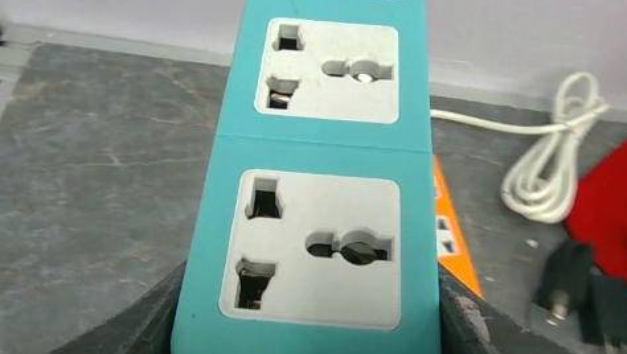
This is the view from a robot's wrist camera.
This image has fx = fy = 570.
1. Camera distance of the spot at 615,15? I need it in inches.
It's about 19.7 in away.
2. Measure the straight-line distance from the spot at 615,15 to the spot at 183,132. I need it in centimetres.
Looks like 39.1 cm.
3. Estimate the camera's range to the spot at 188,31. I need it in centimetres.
Maybe 55.5 cm.
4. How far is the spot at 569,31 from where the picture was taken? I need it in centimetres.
That's 51.9 cm.
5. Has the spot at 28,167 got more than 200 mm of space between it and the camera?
Yes.
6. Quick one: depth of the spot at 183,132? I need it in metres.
Maybe 0.502 m.
